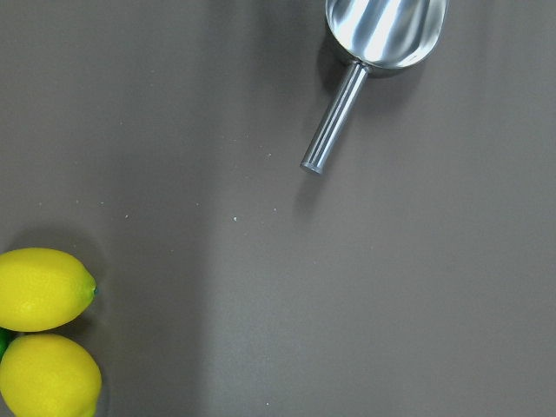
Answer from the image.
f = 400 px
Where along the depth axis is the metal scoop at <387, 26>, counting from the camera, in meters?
around 0.331 meters
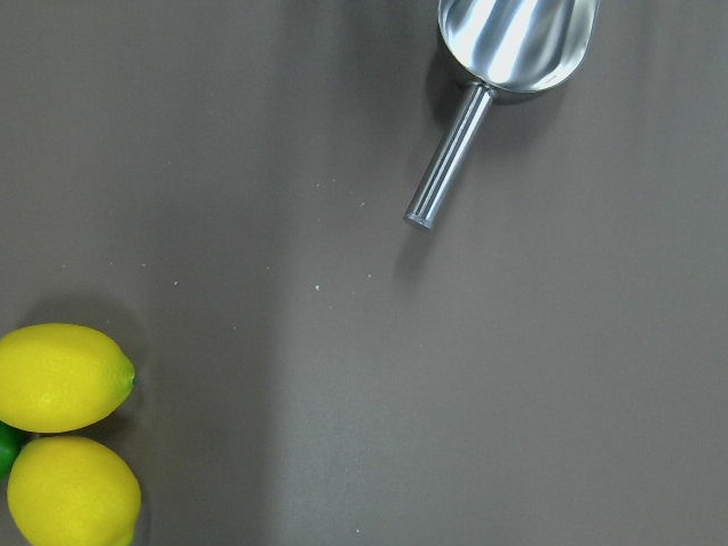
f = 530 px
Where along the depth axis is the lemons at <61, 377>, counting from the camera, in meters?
around 0.314 meters
